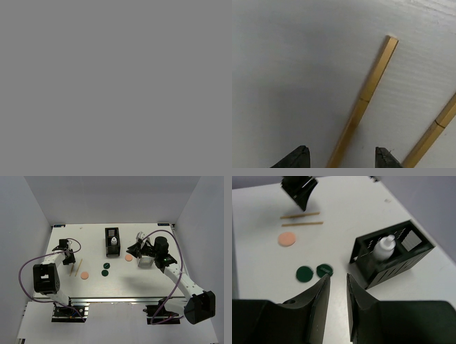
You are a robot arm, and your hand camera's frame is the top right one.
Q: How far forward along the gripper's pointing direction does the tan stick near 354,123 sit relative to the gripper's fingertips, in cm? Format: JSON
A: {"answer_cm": 3.1}
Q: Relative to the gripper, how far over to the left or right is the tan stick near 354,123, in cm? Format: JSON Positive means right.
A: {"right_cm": 0.7}
